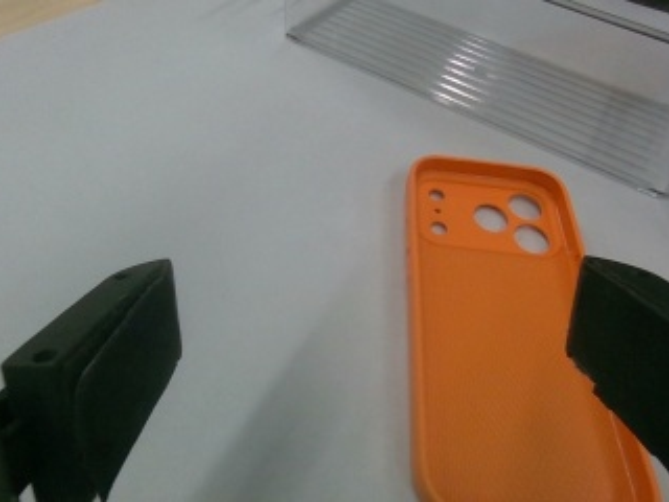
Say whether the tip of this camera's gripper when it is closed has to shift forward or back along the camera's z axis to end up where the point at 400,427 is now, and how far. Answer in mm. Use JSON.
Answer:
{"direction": "forward", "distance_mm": 40}

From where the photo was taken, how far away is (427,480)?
14.0cm

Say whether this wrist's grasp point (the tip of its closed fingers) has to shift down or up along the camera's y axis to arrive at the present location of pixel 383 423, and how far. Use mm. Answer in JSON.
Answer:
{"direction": "down", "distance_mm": 51}

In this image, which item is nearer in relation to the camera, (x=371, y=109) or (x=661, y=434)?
(x=661, y=434)

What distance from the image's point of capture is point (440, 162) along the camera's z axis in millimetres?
226

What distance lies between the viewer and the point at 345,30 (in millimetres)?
315

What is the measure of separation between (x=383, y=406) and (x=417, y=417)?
1.2 cm

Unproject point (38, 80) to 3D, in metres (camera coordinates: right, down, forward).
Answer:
(-0.165, -0.095, 0.249)

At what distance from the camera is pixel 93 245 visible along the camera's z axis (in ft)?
0.61

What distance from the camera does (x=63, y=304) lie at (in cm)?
16.9

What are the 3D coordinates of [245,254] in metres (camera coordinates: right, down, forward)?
(-0.038, 0.001, 0.192)

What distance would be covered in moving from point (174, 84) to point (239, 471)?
21.3 cm

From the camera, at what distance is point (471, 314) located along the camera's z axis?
0.18 m

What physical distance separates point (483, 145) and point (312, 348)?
15.7 centimetres

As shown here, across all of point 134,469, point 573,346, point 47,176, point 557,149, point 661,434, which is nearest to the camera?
point 661,434

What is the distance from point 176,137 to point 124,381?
0.19 metres

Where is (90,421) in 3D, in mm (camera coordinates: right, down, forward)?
(-34, 24, 63)

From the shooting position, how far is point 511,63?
31.0 centimetres

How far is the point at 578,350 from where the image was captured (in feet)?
0.30

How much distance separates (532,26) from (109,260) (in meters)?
0.34

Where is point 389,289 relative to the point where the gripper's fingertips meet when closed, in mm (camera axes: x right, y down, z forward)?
(15, 8, 75)

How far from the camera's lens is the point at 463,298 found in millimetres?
189

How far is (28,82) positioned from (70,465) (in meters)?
0.26

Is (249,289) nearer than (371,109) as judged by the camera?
Yes

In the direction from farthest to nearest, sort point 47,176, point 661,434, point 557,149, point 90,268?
point 557,149 → point 47,176 → point 90,268 → point 661,434

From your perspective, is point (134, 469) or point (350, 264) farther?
point (350, 264)

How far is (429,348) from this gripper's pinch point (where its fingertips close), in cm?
7.2
